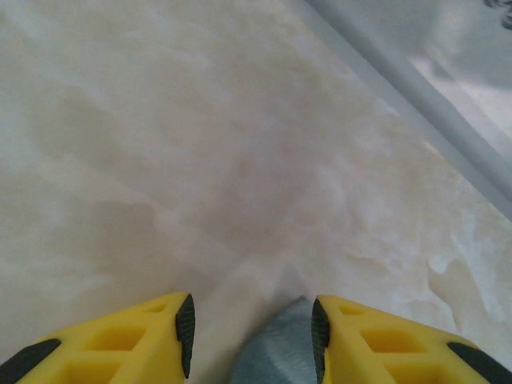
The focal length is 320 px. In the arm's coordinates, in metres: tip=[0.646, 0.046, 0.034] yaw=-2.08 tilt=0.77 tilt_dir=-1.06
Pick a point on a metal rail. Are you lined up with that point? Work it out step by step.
Metal rail: at (416, 88)
Where the gripper would land, going straight down: (238, 304)
Gap right in the image: about 0.094 m
Gap up in the image: about 0.098 m
Image right, in the arm's axes = (cos(yaw), sin(yaw)) = (cos(-2.08), sin(-2.08)) = (-0.487, -0.873)
Image up, in the arm's axes = (-sin(yaw), cos(yaw)) = (0.873, -0.487)
Move = gap right * image right + gap up * image up = 0.094 * (-0.487, -0.873) + 0.098 * (0.873, -0.487) = (0.040, -0.130) m
Target = tip + move = (0.646, 0.046) + (0.040, -0.130) = (0.686, -0.084) m
Length of the move = sqrt(0.040^2 + (-0.130)^2) = 0.136 m
Lined up (within 0.02 m)? 0.136 >= 0.02, so no
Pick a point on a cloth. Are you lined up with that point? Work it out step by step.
Cloth: at (276, 352)
Where the gripper would land, going straight down: (238, 304)
Gap right in the image: about 0.014 m
Gap up in the image: about -0.016 m
Image right, in the arm's axes = (cos(yaw), sin(yaw)) = (cos(-2.08), sin(-2.08)) = (-0.487, -0.873)
Image up, in the arm's axes = (-sin(yaw), cos(yaw)) = (0.873, -0.487)
Move = gap right * image right + gap up * image up = 0.014 * (-0.487, -0.873) + (-0.016) * (0.873, -0.487) = (-0.021, -0.004) m
Target = tip + move = (0.646, 0.046) + (-0.021, -0.004) = (0.625, 0.042) m
Length of the move = sqrt((-0.021)^2 + (-0.004)^2) = 0.021 m
Lined up (within 0.02 m)? 0.021 >= 0.02, so no
